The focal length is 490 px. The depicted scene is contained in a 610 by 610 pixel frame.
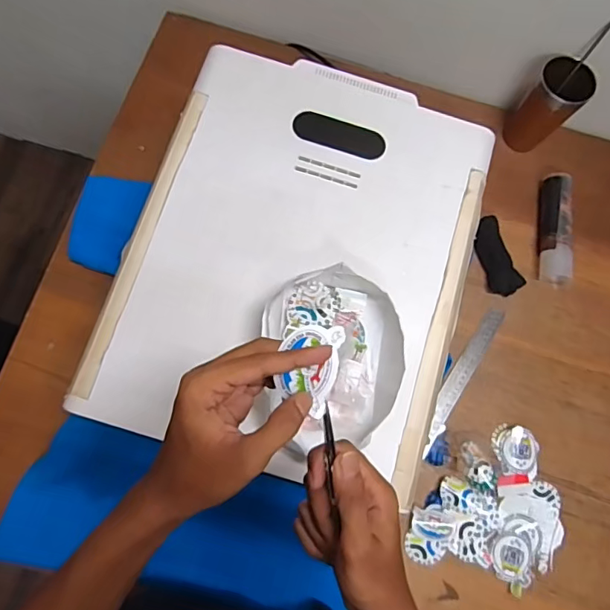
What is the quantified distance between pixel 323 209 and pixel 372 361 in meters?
0.197

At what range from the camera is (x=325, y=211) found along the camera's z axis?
23.78 inches

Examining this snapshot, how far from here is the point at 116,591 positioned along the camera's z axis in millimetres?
329

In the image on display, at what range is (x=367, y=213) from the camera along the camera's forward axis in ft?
1.994

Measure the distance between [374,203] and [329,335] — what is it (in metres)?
0.318

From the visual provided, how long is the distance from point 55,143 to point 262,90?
4.592ft

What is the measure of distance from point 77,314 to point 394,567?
583 millimetres

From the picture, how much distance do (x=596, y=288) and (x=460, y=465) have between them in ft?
1.190

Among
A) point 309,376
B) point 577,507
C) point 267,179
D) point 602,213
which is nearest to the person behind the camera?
point 309,376

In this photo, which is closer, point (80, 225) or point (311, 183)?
point (311, 183)

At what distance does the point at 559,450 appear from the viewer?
734 mm

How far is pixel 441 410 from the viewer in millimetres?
725

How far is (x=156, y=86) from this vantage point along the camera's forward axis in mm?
839

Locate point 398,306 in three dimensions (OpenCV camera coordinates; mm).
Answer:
(112, 1, 584)

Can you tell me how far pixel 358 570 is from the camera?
0.327 m

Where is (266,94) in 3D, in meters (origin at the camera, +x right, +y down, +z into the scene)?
(-0.050, -0.274, 0.635)

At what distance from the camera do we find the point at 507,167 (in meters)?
0.845

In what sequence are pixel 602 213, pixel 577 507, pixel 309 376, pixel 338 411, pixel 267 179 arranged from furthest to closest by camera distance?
pixel 602 213 → pixel 577 507 → pixel 267 179 → pixel 338 411 → pixel 309 376

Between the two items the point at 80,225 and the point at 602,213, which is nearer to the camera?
the point at 80,225

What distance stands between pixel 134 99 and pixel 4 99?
105.9cm

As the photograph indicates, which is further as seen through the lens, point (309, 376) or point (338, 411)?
point (338, 411)

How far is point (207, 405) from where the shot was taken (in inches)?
12.42

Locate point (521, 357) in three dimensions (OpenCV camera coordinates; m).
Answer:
(0.334, 0.081, 0.753)
